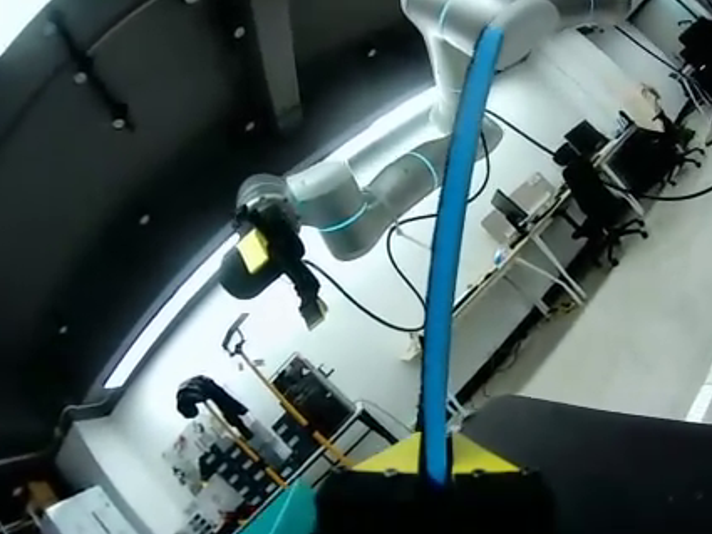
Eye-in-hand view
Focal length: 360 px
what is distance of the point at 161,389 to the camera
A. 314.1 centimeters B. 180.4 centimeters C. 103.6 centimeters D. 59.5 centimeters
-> A.
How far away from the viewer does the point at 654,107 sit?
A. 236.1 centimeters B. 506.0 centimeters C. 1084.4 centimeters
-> A.
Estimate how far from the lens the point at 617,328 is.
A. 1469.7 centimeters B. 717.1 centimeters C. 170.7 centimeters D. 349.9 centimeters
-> C.
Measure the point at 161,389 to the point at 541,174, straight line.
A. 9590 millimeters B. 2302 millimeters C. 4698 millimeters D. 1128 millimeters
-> C.
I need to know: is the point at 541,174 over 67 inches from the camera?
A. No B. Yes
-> B.
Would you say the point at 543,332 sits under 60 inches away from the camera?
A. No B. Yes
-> A.
